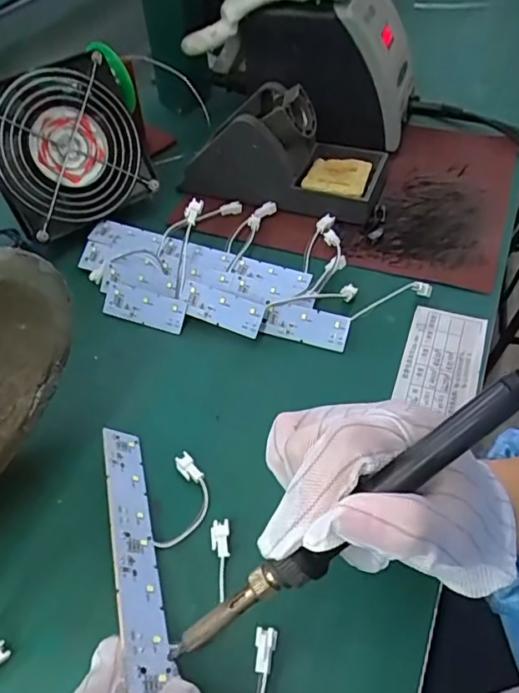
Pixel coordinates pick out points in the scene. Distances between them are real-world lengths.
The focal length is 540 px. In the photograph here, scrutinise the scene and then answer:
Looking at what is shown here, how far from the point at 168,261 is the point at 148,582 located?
0.241 m

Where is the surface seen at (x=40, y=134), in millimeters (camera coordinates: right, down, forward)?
(-170, -165, 420)

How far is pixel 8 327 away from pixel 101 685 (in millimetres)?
183

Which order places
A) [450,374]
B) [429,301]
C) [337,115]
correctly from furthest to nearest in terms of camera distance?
[337,115] → [429,301] → [450,374]

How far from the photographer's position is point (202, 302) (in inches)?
15.46

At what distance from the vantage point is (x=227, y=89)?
0.563 meters

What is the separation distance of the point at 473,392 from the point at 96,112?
1.183 ft

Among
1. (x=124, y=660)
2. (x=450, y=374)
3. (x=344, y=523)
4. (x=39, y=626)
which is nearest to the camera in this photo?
(x=344, y=523)

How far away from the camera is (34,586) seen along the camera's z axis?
0.945 feet

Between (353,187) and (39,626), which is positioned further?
(353,187)

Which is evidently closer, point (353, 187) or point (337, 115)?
point (353, 187)

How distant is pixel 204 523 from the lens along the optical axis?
301 millimetres

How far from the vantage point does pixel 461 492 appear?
0.213m

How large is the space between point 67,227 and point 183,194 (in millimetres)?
116

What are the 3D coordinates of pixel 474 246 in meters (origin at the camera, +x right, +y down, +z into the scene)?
(0.175, -0.081, 0.440)

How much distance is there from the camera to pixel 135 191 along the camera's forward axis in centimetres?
47.1

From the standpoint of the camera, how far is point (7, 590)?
0.941ft

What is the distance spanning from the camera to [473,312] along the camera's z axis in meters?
0.395

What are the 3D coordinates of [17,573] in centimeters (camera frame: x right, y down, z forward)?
(-13.2, 12.3, 29.4)

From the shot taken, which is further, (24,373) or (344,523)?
(24,373)

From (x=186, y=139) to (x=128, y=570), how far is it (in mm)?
511

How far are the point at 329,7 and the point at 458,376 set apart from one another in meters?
0.331

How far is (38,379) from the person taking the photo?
1.044 ft
